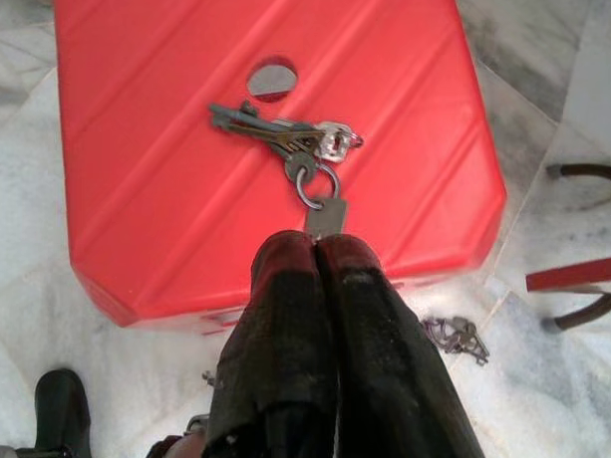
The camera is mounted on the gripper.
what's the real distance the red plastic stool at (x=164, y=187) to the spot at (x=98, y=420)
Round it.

0.55 m.

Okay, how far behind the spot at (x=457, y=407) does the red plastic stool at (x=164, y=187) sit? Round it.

0.17 m.

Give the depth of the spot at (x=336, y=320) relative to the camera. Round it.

0.06 m.

